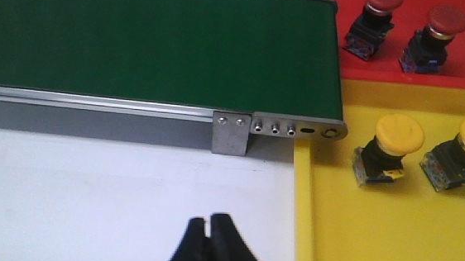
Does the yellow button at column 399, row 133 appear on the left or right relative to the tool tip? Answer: Right
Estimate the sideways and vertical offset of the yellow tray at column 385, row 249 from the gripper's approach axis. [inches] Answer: Right by 5.9 inches and down by 5.6 inches
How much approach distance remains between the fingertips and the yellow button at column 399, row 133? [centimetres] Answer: 20.8 centimetres
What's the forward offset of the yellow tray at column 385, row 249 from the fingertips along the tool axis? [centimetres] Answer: 19.9 centimetres
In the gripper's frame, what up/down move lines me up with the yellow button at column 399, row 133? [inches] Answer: Down by 1.6 inches
